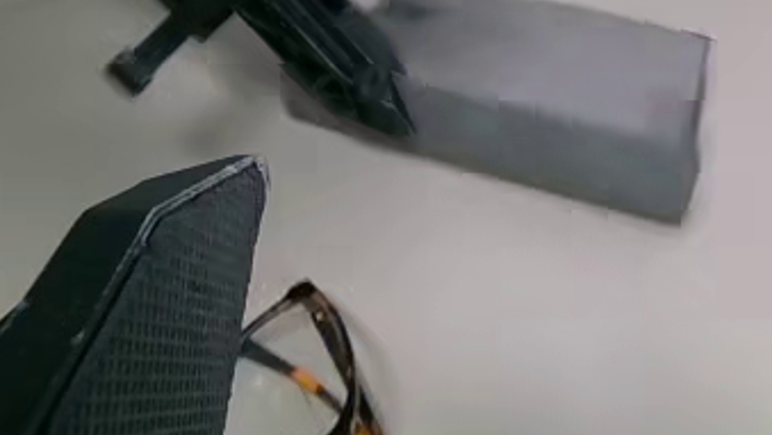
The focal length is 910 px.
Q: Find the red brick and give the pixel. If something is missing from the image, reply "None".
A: None
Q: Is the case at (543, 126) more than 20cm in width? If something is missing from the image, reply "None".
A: No.
